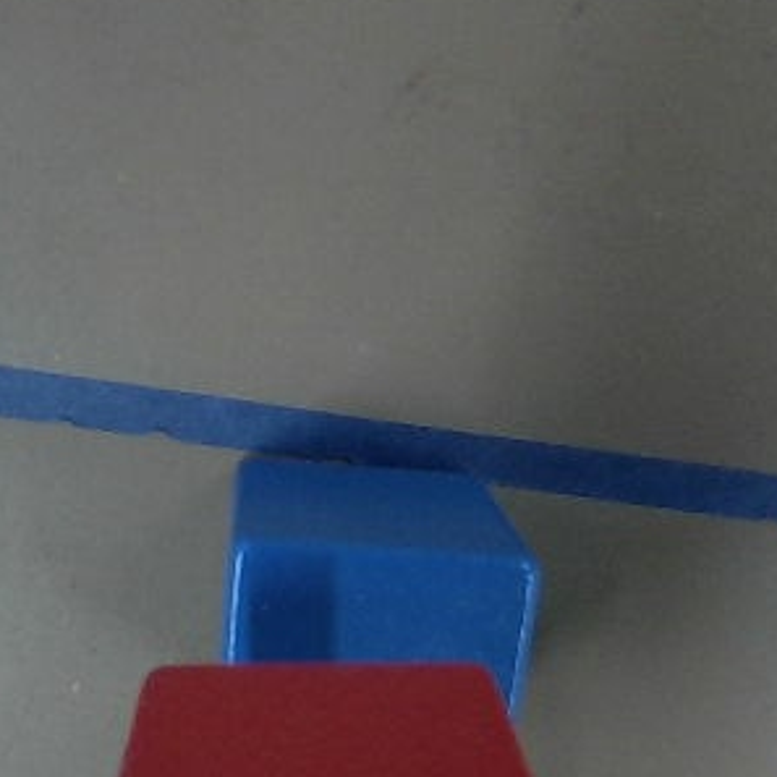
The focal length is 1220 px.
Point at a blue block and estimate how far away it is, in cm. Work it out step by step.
Location: (359, 563)
Edge pixels: (231, 550), (535, 600)
Apparent size = √((535 − 231)² + (600 − 550)²) = 308 px
Actual size ≈ 4.9 cm
Distance from the camera = focal length × actual size / apparent size = 1220 × 4.9 / 308 = 19.4 cm
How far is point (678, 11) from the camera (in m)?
0.213
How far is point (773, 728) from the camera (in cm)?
25.4
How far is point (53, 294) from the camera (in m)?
0.229
